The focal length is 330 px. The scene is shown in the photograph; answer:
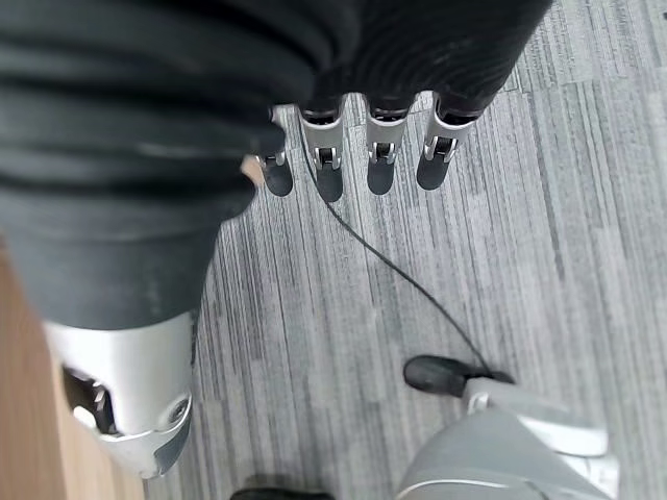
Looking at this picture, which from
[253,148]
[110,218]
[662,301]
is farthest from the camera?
[662,301]

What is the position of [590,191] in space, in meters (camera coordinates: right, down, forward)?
(0.460, -0.128, 0.555)

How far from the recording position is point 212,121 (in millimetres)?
56

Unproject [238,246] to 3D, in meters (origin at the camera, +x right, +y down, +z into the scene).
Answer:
(-0.158, -0.040, 0.652)

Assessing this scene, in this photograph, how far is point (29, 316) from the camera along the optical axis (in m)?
0.63

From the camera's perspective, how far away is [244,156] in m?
0.07

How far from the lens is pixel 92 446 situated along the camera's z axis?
0.60 meters

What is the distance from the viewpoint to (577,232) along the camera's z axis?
556 millimetres

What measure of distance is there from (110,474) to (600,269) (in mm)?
934

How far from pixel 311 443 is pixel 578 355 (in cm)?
48.7

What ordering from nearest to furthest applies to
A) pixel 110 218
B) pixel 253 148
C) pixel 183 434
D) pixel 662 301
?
pixel 110 218 < pixel 253 148 < pixel 183 434 < pixel 662 301

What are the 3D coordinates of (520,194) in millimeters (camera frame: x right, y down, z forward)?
(351, -125, 571)

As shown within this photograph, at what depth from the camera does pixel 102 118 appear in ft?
0.15

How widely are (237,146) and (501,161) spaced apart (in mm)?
634

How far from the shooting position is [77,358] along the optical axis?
0.210 feet

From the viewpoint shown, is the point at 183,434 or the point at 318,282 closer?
the point at 183,434

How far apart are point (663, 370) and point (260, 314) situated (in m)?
0.69

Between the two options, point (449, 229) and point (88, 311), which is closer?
point (88, 311)

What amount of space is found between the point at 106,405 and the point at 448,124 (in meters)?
0.14

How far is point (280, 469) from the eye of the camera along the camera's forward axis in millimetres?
618

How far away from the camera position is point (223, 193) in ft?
0.21

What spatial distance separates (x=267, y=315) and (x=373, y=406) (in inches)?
10.17

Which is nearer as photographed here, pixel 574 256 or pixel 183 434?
pixel 183 434
